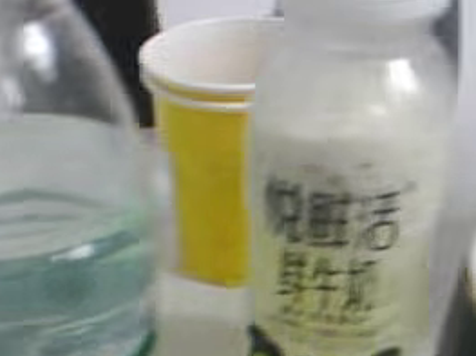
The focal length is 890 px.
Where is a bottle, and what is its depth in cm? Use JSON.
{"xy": [353, 102], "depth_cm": 21.1}
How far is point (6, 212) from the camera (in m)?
0.165
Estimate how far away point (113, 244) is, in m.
0.174
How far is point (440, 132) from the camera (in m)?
0.218
